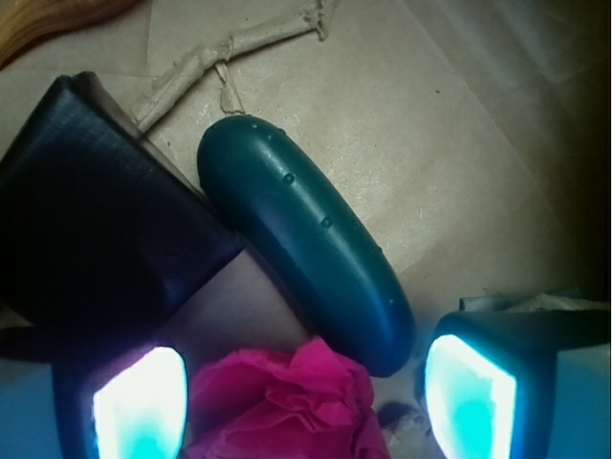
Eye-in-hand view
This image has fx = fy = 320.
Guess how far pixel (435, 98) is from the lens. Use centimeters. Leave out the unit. 11.4
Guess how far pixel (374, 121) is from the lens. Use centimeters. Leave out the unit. 11.3
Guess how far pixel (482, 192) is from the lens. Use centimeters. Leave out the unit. 12.0
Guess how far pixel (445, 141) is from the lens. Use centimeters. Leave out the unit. 11.6
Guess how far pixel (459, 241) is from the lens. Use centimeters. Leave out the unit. 12.1
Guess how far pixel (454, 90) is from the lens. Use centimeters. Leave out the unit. 11.4
